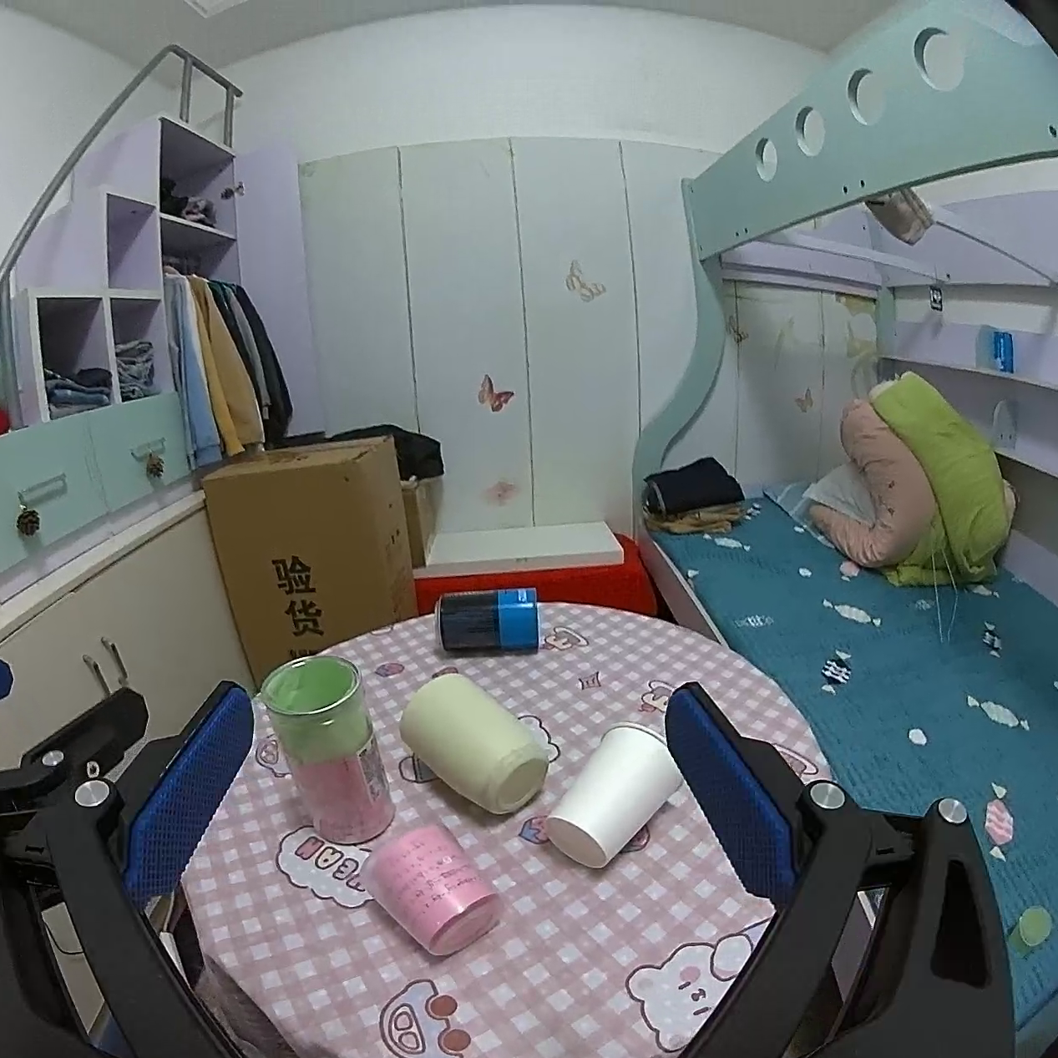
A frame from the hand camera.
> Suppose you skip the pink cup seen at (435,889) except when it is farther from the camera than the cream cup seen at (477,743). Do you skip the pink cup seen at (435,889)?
Yes.
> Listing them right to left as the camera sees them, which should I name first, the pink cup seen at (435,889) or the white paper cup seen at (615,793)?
The white paper cup.
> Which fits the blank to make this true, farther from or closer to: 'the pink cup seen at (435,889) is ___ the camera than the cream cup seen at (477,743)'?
Closer to.
